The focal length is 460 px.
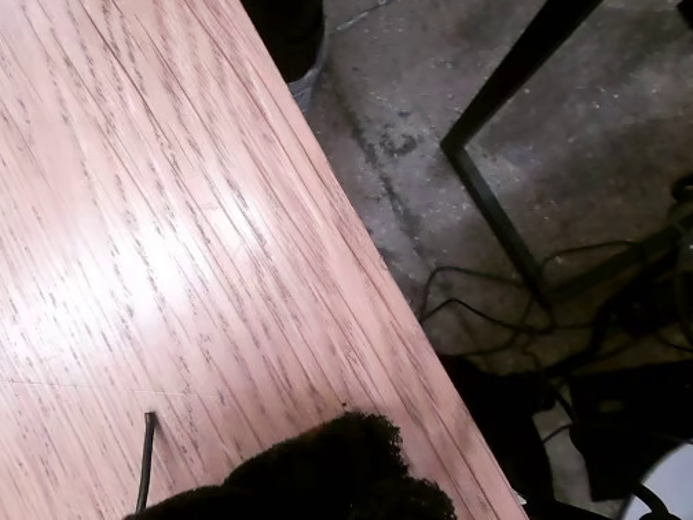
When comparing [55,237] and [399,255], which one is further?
[399,255]

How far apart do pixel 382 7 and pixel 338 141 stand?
0.820 feet

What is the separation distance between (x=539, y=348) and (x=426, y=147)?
0.410 metres

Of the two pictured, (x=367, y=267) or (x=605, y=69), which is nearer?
(x=367, y=267)

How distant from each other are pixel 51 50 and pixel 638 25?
1056 mm

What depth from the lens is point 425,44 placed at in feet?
2.933

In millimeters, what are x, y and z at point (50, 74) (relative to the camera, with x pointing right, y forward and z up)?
(-59, 88, 37)

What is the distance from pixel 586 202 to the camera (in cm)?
89.6

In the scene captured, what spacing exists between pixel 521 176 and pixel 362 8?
1.374ft

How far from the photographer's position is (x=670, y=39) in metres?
0.908

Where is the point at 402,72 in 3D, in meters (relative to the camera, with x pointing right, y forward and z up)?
(0.099, 0.890, 0.342)

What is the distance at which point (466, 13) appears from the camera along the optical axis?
90.2 centimetres

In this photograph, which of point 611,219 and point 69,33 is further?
point 611,219

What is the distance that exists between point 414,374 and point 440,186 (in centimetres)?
83.3

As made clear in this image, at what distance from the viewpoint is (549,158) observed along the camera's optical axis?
0.891 meters

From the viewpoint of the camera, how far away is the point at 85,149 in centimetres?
8.8

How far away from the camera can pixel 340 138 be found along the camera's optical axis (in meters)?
0.878

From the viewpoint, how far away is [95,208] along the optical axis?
88 millimetres

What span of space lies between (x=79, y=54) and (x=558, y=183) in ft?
2.998

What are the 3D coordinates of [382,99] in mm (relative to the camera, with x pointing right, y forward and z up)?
(65, 886, 293)

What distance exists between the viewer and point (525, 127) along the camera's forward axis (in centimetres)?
88.5
